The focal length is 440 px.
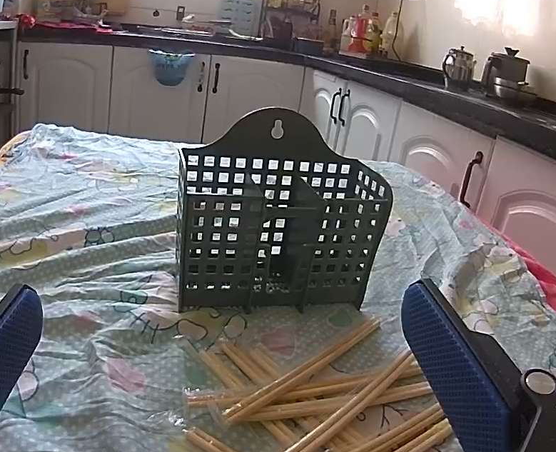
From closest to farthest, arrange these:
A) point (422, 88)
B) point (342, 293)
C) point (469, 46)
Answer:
1. point (342, 293)
2. point (422, 88)
3. point (469, 46)

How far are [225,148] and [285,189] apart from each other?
69 millimetres

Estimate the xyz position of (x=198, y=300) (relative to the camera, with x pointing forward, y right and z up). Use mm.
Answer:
(364, -65, -63)

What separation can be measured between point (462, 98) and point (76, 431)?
87.5 cm

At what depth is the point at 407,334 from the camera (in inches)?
4.48

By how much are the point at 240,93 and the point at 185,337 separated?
5.301 feet

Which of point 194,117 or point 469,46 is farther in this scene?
point 194,117

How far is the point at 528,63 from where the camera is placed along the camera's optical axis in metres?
1.20

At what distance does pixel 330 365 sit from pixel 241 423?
3.65 inches

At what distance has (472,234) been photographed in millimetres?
605

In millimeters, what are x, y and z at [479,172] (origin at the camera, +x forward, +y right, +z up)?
(808, 405, 94)

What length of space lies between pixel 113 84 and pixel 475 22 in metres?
1.52

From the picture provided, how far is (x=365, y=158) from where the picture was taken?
1.32m

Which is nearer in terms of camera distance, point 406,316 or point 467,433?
point 467,433

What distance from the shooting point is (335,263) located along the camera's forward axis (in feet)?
1.26

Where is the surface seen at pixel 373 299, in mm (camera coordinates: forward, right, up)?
(426, 95, -73)

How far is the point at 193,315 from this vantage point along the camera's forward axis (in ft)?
1.15

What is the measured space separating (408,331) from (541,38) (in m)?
1.50

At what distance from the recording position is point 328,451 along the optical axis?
24.7 cm

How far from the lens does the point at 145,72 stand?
1667 millimetres

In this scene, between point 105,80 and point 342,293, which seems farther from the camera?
point 105,80

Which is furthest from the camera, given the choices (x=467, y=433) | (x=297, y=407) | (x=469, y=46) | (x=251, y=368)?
(x=469, y=46)

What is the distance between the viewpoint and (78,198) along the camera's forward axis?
515 mm
